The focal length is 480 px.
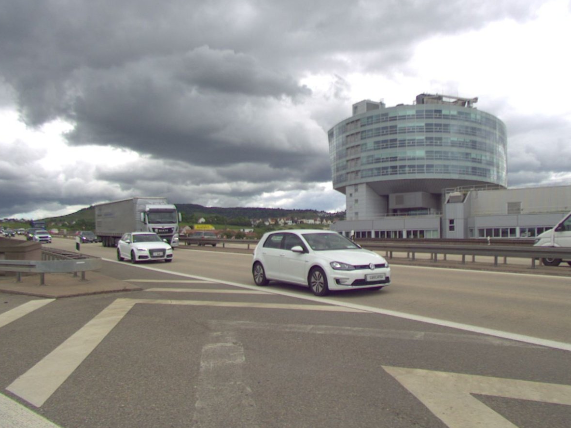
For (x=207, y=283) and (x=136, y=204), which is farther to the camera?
(x=136, y=204)

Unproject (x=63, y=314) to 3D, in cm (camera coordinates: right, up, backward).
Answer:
(-450, -200, -999)

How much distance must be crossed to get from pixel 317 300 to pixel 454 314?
10.6 ft

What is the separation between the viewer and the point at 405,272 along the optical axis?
1677cm

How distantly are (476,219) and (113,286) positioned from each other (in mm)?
67952

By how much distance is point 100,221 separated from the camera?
153 feet

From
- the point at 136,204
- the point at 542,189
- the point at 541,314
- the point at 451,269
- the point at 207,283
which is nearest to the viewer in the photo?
the point at 541,314

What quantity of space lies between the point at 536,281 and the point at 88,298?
37.8 ft

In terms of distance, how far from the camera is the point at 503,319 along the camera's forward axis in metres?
7.52

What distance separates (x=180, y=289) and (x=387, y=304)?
6.58m

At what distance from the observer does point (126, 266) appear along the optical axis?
2347 cm

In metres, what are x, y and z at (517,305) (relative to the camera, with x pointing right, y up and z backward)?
(4.40, -1.68, -8.84)

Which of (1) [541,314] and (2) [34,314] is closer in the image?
(1) [541,314]

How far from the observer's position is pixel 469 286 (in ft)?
39.5

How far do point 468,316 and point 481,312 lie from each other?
51 cm

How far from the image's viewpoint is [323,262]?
11.2 meters

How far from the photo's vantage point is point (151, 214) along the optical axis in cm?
3679

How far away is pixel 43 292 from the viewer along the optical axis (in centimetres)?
1352

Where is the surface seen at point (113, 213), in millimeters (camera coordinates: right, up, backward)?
(-14888, 2, -42687)

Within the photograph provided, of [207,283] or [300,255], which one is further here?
[207,283]

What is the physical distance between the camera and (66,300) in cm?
1148

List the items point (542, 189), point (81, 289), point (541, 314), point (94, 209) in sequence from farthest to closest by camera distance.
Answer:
point (542, 189) → point (94, 209) → point (81, 289) → point (541, 314)

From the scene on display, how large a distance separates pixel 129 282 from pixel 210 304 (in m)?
7.32
